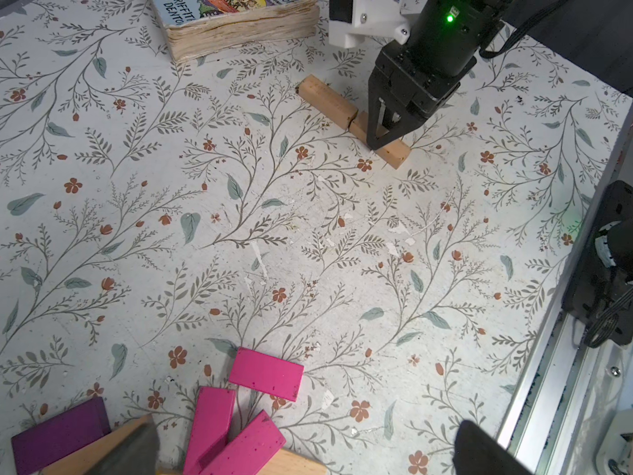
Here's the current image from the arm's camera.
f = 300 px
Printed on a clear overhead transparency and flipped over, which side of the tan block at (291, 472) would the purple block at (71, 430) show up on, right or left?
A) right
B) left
A
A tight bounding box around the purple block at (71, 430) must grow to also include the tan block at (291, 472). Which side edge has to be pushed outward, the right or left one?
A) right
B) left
A
